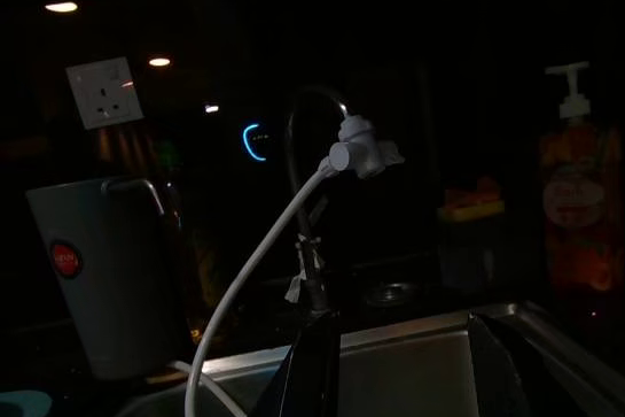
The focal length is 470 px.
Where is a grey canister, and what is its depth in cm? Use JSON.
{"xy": [100, 231], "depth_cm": 53.0}
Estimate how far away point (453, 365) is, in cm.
61.2
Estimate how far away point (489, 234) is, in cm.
63.8
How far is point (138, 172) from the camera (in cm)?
67.1
